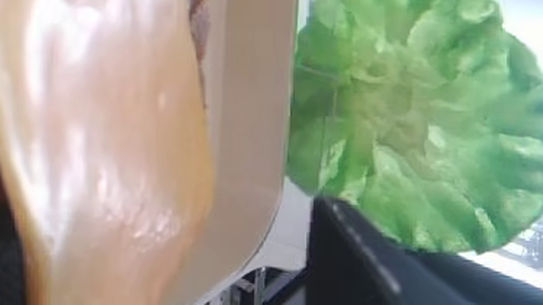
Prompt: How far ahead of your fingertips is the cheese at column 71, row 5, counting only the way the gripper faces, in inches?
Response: Still 0.3 in.

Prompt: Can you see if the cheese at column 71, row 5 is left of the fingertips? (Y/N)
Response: Y

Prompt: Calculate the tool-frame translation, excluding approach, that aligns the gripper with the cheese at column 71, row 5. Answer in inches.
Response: Move 0.7 in to the left and 1.5 in up.

